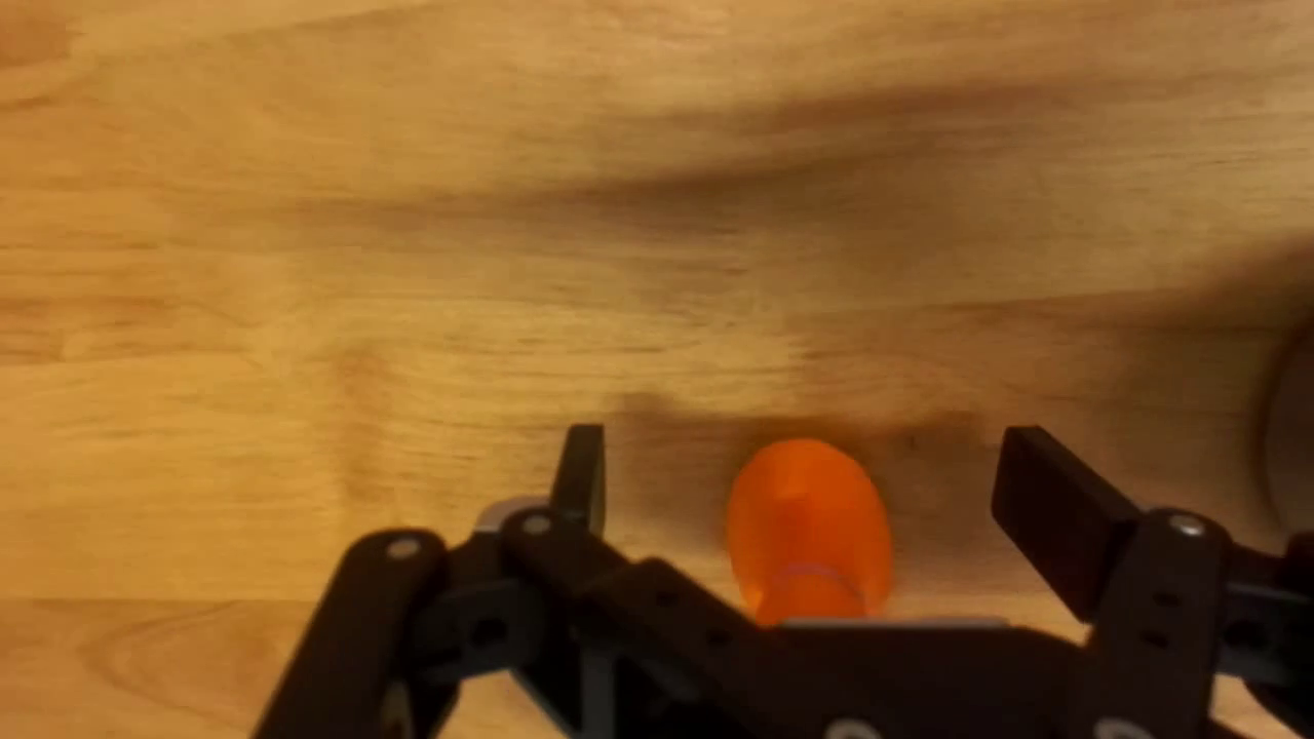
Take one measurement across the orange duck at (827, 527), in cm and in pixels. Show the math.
Actual size ~ 3.6 cm
Opposite edges: (725, 535), (887, 523)
Apparent size = sqrt((887 - 725)**2 + (535 - 523)**2) = 162 px
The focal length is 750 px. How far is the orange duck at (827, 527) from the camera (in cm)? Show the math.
Depth = focal length * actual size / apparent size = 750 * 3.6 / 162 = 16.7 cm
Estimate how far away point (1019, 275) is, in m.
0.160
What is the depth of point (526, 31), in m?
0.163
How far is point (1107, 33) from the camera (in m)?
0.144
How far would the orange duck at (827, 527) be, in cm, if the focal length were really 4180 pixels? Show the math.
Depth = focal length * actual size / apparent size = 4180 * 3.6 / 162 = 92.9 cm
